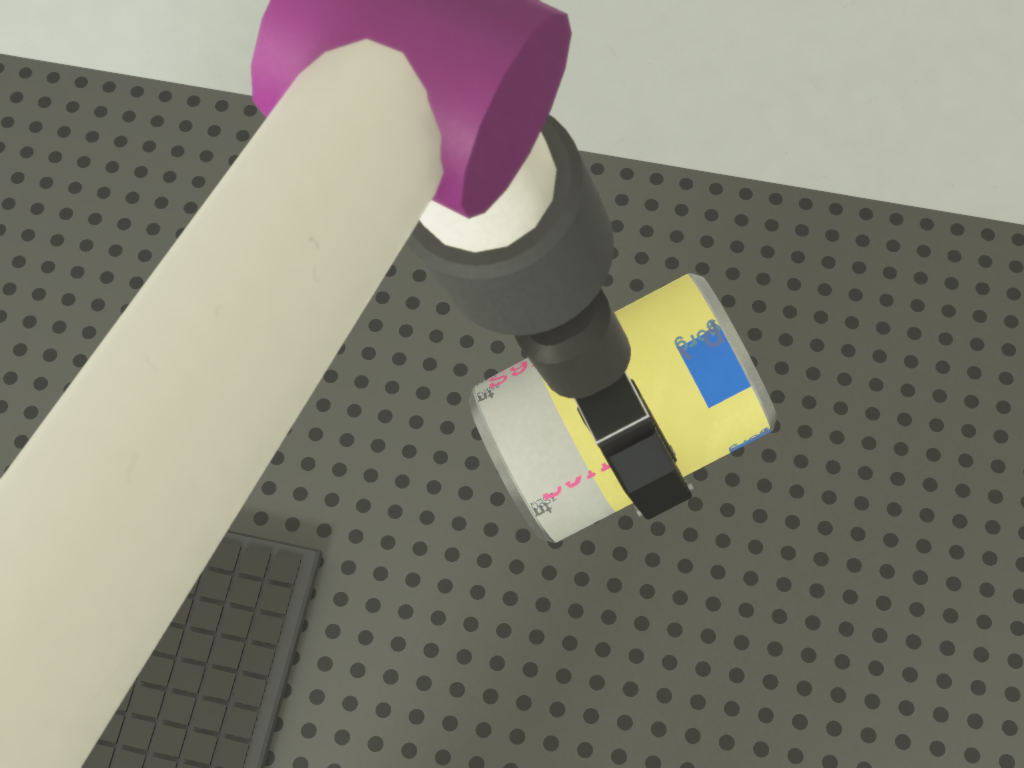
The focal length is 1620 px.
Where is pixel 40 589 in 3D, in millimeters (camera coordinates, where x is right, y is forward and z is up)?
(-84, 291, -37)

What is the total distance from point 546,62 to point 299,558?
0.632 meters

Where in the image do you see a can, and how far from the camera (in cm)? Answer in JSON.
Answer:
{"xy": [675, 384], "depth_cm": 64.0}

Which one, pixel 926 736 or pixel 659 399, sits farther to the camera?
pixel 926 736

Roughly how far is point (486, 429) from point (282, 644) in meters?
0.369

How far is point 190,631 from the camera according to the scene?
0.971 meters

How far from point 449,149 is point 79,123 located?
80.5 cm

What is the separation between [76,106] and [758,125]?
1.026m

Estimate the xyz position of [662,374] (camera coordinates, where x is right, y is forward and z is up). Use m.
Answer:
(0.059, 0.641, 0.004)

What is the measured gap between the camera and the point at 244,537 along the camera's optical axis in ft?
3.266

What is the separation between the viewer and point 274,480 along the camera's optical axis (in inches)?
40.31

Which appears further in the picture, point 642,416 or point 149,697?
point 149,697

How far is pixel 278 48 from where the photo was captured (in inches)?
15.30

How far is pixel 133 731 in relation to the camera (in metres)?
0.948

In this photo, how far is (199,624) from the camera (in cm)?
97.2

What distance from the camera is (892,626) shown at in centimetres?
98.5

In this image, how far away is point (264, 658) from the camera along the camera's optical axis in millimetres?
964

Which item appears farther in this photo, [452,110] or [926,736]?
[926,736]
